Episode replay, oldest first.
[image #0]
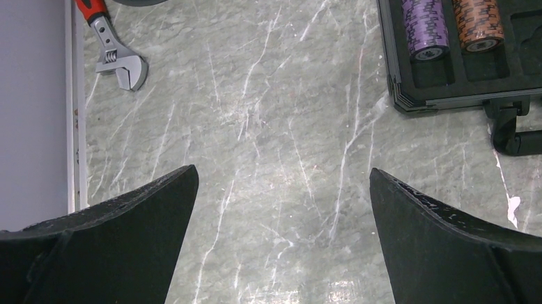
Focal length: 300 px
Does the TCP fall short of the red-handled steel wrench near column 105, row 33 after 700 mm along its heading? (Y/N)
N
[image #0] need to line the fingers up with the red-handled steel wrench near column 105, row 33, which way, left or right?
I'd say left.
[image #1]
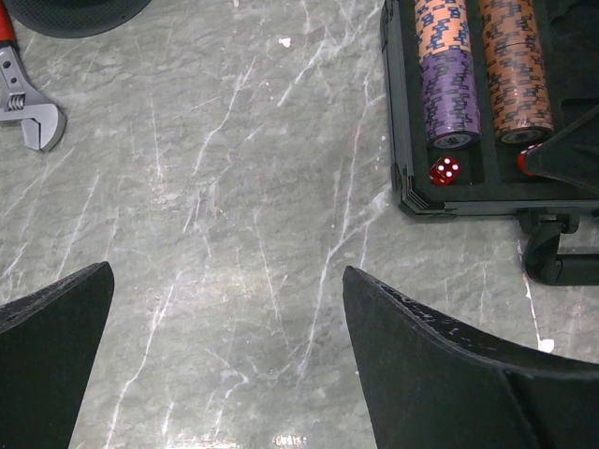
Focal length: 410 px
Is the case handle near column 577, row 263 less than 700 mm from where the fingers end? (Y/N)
Y
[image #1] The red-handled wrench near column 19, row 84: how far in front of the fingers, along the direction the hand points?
About 283 mm.
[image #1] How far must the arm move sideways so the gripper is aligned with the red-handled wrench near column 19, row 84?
222 mm left, roughly.
